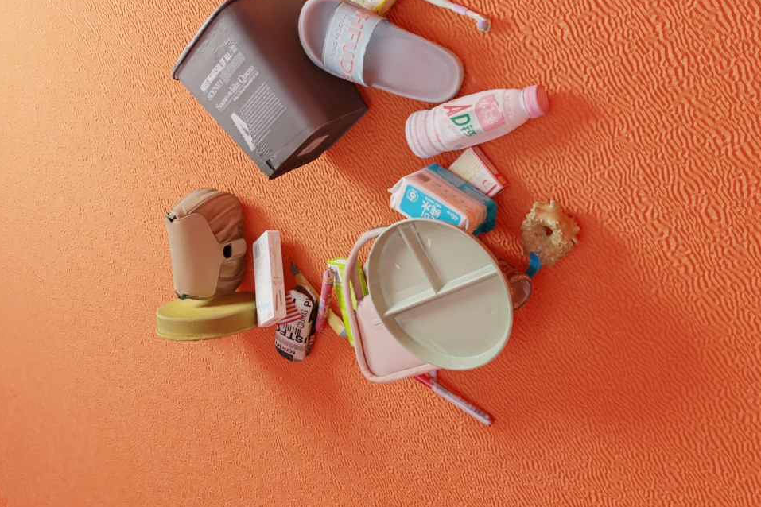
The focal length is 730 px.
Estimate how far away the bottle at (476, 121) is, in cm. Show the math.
Edge pixels: (406, 139), (547, 96)
Real size parallel to the image plane ≈ 20.0 cm
Size in the image = √((547 - 406)² + (139 - 96)²) = 147 px
Depth = focal length × real size / size in the image = 730 × 20.0 / 147 = 99.3 cm
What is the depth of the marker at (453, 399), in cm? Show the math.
Edge pixels: (418, 375), (492, 423)
Real size parallel to the image plane ≈ 14.1 cm
Size in the image = √((492 - 418)² + (423 - 375)²) = 88 px
Depth = focal length × real size / size in the image = 730 × 14.1 / 88 = 117.0 cm
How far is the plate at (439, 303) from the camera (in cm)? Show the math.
Edge pixels: (442, 222), (442, 369)
Real size parallel to the image plane ≈ 20.1 cm
Size in the image = 369 - 222 = 147 px
Depth = focal length × real size / size in the image = 730 × 20.1 / 147 = 99.8 cm
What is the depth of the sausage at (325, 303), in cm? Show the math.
Edge pixels: (330, 269), (319, 332)
Real size parallel to the image plane ≈ 11.1 cm
Size in the image = √((330 - 319)² + (332 - 269)²) = 64 px
Depth = focal length × real size / size in the image = 730 × 11.1 / 64 = 126.6 cm
